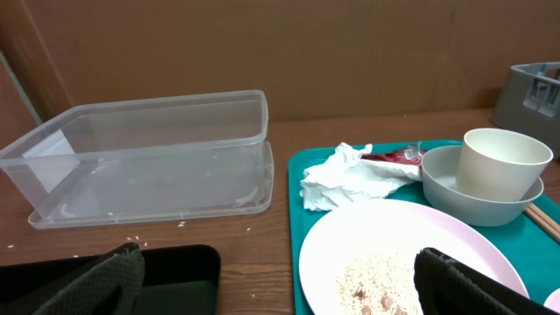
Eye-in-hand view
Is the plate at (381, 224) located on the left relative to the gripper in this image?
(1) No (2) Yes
(1)
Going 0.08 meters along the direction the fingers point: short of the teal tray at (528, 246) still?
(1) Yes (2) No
(1)
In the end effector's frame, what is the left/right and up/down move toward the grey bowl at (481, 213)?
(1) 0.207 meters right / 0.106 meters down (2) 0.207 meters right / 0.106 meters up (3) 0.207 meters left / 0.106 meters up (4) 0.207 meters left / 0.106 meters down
(1)
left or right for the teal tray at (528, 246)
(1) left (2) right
(2)
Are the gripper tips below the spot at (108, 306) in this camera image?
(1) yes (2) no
(2)
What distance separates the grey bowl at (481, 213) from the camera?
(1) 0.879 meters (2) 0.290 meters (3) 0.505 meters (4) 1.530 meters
(2)
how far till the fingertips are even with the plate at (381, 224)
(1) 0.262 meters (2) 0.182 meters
(2)
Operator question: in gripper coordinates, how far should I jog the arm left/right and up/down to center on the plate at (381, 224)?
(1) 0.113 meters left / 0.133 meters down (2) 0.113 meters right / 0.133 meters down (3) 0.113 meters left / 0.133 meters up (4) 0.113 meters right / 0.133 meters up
(2)
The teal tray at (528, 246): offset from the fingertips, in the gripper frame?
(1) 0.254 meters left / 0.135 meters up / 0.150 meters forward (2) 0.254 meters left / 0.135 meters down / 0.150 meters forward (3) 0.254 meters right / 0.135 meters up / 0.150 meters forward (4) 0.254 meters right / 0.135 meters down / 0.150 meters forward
(4)
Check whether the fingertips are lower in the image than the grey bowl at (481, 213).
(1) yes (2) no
(1)
